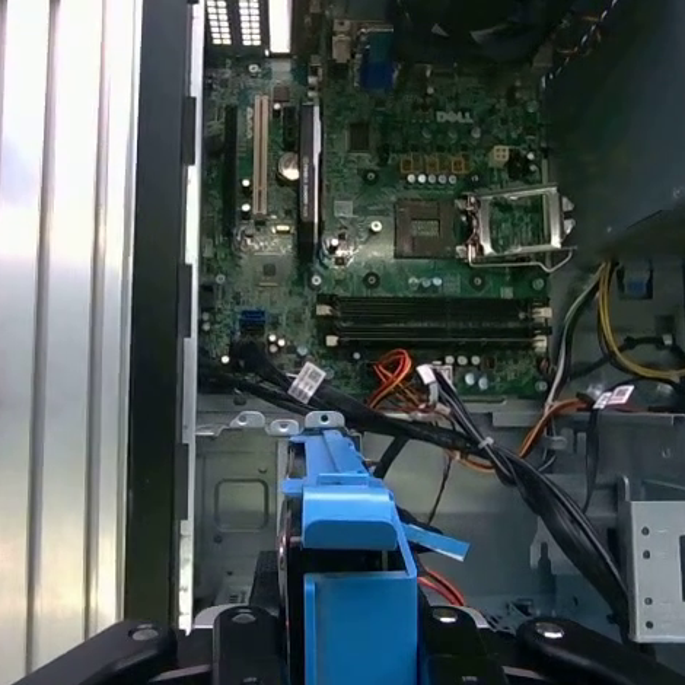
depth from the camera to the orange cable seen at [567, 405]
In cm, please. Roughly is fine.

37

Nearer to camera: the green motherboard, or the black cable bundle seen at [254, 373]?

black cable bundle

